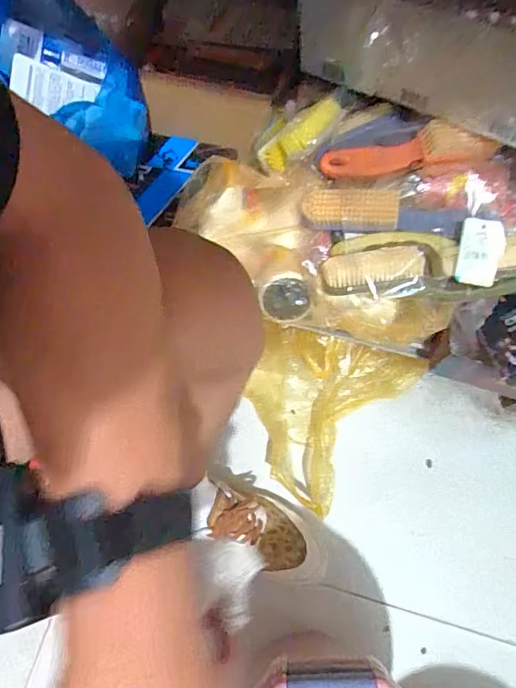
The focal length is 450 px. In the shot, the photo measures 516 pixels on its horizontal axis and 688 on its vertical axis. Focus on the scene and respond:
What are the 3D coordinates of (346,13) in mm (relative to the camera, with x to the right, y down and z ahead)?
(89, -330, 448)

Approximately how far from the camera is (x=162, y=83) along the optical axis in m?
0.54

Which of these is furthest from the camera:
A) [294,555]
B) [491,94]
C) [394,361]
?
[394,361]

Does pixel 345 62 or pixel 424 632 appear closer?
pixel 345 62

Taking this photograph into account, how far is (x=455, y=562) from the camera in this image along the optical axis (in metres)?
0.65

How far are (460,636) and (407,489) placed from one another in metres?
0.20

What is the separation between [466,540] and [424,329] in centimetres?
37.5

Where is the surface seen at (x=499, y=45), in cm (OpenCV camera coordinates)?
(22.7, -28.0, 42.1)

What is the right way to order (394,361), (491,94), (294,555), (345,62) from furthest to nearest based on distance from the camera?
(394,361), (294,555), (345,62), (491,94)

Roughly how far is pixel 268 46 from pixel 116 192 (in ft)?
1.25

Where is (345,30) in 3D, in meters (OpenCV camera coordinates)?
(0.091, -0.328, 0.470)

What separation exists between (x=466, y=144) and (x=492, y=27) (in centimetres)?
10.7

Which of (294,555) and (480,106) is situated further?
(294,555)

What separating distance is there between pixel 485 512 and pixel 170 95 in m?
0.73

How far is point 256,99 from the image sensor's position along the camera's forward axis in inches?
21.60

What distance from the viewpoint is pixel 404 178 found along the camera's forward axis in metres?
0.49

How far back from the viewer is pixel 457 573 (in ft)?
2.11

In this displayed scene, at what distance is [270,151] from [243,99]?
10.7 cm

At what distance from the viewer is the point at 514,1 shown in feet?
1.28

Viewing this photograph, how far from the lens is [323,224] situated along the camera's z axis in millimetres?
496

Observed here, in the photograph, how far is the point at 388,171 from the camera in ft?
1.64

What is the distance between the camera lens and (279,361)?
70.6cm

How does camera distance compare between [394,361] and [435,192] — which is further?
[394,361]
